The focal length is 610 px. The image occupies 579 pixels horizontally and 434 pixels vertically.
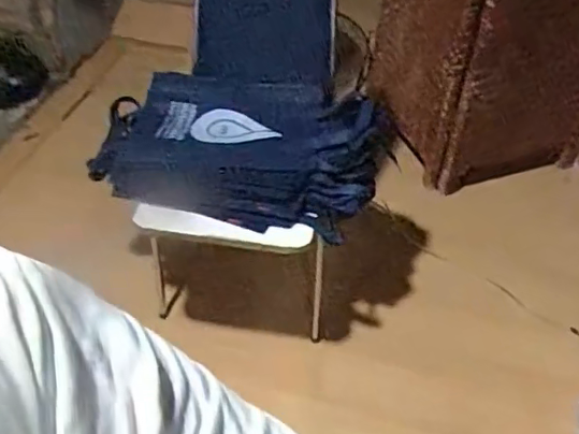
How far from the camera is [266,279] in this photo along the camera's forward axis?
136.0 centimetres

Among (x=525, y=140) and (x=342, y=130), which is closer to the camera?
(x=342, y=130)

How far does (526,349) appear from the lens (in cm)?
161.2

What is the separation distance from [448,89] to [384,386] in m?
0.868

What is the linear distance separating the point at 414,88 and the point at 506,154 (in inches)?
16.54

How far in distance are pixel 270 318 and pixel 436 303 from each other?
523mm

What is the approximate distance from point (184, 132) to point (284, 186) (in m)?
0.275

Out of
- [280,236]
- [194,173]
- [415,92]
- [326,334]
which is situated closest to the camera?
[280,236]

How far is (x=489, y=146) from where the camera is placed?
1962mm

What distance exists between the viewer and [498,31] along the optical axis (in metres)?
1.596

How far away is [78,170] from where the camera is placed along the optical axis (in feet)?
4.508

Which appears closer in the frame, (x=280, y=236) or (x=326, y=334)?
(x=280, y=236)

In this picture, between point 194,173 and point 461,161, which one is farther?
point 461,161

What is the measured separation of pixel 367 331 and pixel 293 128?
1.932ft

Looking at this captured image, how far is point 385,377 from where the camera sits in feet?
5.083

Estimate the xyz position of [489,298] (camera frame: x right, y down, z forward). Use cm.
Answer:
(56.9, 23.1, 174.1)

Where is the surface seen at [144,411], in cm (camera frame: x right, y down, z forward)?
(-5.3, 7.1, 22.1)

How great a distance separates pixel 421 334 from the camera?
1632mm

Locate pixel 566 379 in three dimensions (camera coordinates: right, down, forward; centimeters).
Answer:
(69.5, 40.8, 153.5)

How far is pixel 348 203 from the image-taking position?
1.314 m

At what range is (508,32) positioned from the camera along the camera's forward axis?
1589 millimetres

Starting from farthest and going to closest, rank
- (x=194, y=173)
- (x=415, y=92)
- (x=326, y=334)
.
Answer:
(x=415, y=92), (x=326, y=334), (x=194, y=173)

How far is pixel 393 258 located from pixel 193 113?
0.714 metres
